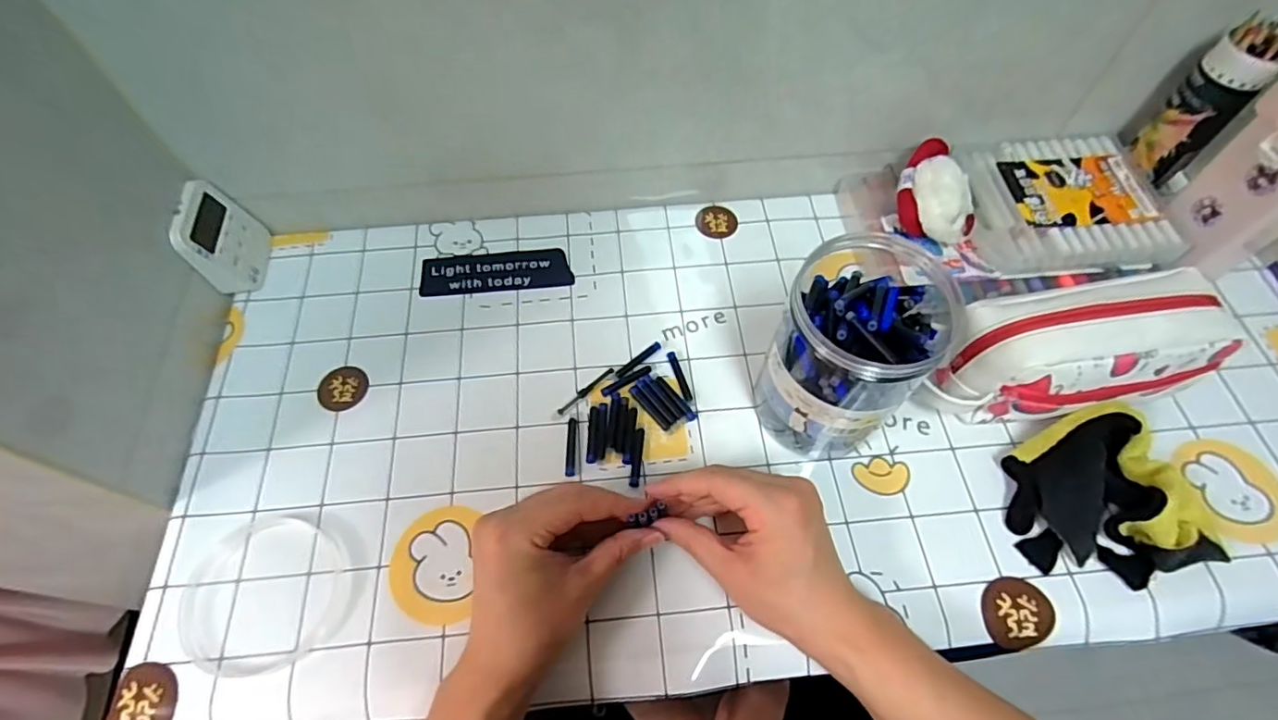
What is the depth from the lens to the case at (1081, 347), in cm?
44.2
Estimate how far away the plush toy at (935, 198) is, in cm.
51.1
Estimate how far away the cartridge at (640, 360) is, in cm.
49.1
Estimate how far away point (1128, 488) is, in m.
0.40
